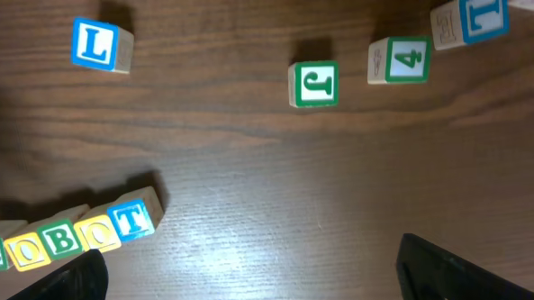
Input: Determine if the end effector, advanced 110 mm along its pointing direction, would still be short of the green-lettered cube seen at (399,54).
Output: Yes
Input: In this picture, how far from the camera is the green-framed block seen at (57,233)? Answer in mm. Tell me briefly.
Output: 222 mm from the camera.
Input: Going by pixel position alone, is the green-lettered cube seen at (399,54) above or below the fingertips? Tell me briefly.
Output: The green-lettered cube seen at (399,54) appears above the fingertips in the picture.
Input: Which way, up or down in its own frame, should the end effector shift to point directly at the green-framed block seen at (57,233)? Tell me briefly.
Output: It's down in the gripper's frame.
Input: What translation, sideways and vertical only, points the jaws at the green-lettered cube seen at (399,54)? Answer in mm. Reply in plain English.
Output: 106 mm to the right and 55 mm up, then it's aligned.
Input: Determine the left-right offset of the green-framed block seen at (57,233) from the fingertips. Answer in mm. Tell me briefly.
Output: It comes to 143 mm to the left.
